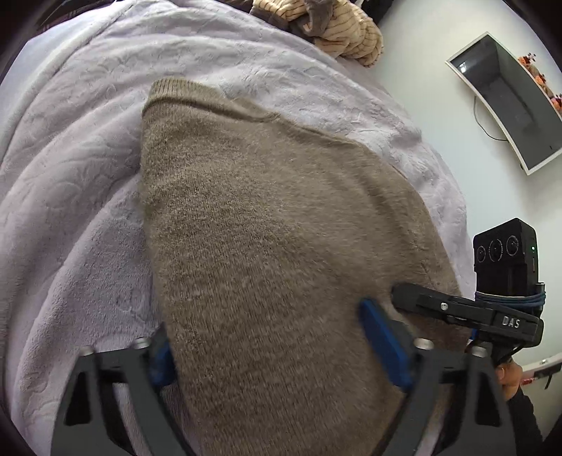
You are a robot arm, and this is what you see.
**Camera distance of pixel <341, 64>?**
Roughly 0.366 metres.

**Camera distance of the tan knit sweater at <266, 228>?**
Roughly 0.086 metres.

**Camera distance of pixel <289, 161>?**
Roughly 0.121 metres.

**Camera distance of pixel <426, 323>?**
Roughly 0.120 metres.

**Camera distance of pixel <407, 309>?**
Roughly 0.117 metres.

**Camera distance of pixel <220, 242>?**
Roughly 0.077 metres.

